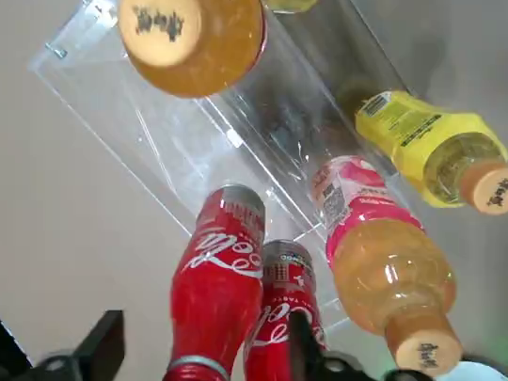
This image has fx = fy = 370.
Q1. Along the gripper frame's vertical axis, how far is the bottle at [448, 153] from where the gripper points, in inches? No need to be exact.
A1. up by 3

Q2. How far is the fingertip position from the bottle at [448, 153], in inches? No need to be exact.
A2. 8

